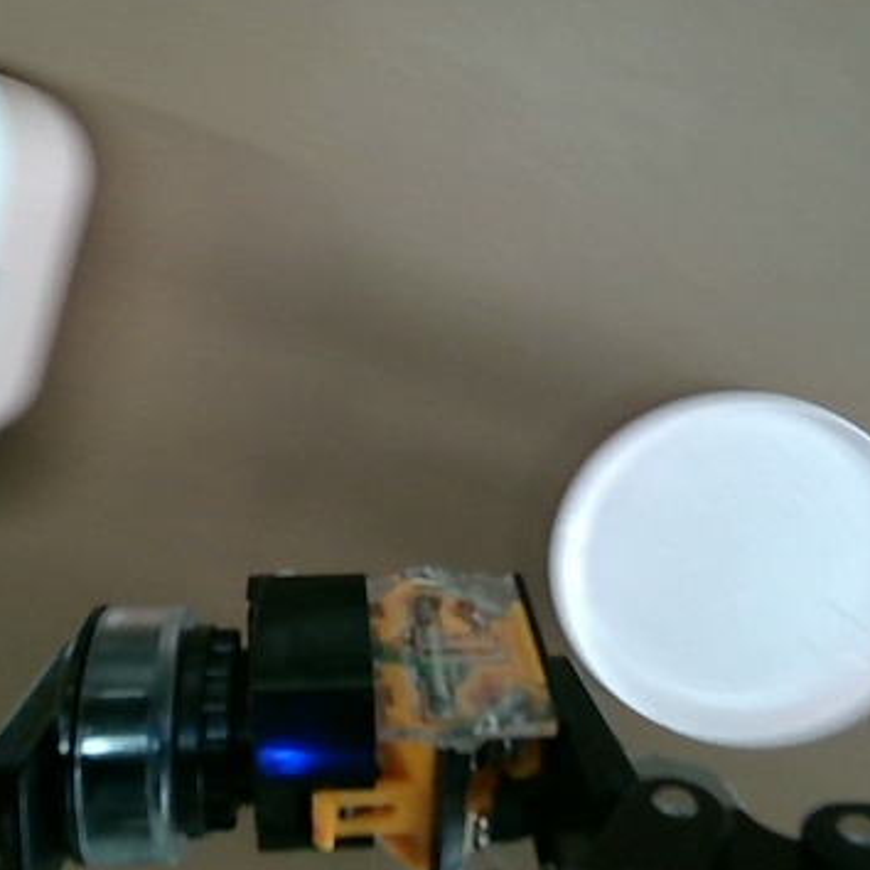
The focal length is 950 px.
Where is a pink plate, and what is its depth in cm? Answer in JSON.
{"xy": [750, 571], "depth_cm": 49.3}
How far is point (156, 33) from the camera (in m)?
0.499
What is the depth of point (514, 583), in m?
0.149
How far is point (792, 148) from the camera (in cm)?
46.0
